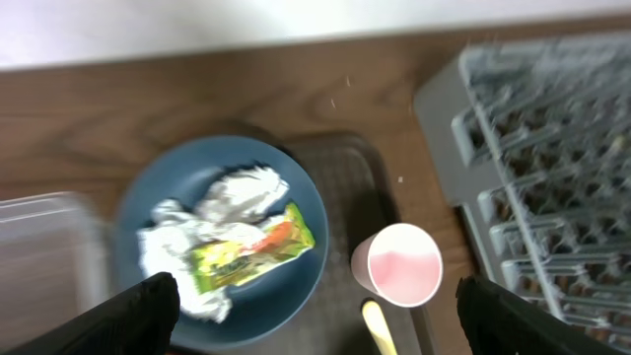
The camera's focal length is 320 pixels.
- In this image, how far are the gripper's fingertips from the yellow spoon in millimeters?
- 294 millimetres
